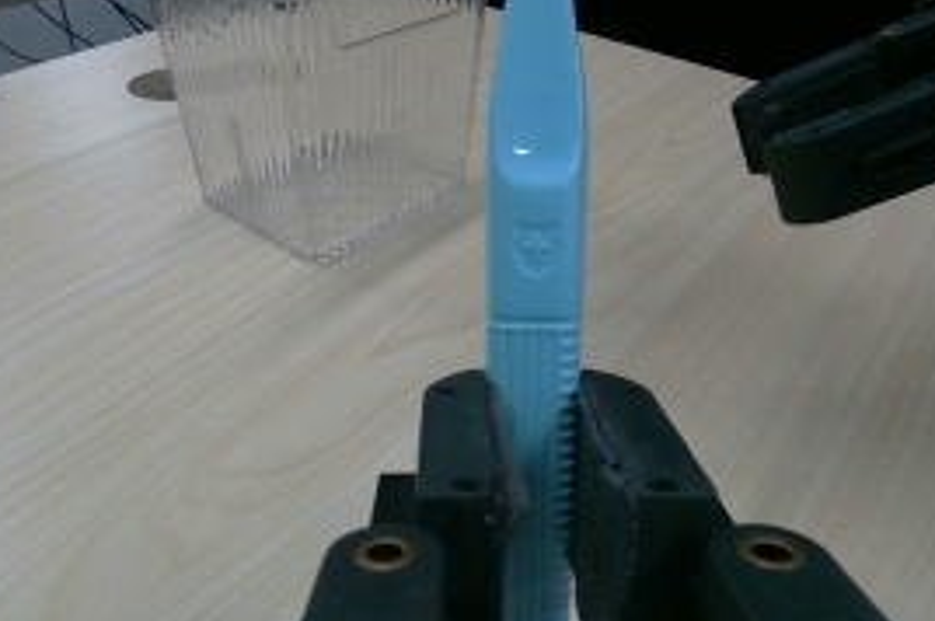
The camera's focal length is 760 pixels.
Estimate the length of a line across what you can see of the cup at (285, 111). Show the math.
True span ≈ 12.0 cm
Edges: (183, 111), (472, 111)
Span in pixels = 472 - 183 = 289 px
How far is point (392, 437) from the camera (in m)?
0.25
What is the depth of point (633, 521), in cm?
7.2
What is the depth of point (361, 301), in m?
0.30
